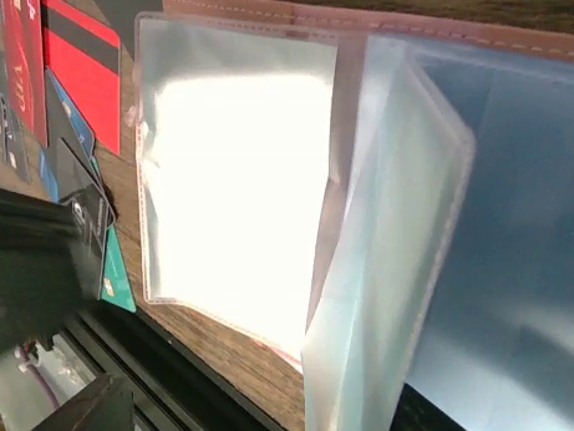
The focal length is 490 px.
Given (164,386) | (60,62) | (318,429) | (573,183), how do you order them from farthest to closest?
(164,386)
(60,62)
(318,429)
(573,183)

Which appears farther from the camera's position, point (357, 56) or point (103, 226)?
point (103, 226)

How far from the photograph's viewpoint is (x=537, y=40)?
90 millimetres

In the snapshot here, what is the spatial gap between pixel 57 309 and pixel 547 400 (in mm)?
102

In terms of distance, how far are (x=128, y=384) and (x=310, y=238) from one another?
0.702ft

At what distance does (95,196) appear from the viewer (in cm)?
23.7

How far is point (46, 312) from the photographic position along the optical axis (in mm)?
77

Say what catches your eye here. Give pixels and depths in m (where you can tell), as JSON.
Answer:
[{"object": "upright clear sleeve", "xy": [381, 289]}, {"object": "holder", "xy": [407, 26], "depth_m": 0.104}]

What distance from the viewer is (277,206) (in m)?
0.132

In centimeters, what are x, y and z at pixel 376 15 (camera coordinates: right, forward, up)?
(1.9, 10.7, 4.3)

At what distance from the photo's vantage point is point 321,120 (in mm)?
116

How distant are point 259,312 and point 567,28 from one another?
108mm

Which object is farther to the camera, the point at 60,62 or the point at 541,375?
the point at 60,62

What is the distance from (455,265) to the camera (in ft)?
0.374

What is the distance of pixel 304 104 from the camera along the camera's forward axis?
4.61 inches

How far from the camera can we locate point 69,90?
0.745ft

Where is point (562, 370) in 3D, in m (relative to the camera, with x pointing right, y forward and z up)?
(0.057, 0.104, -0.032)
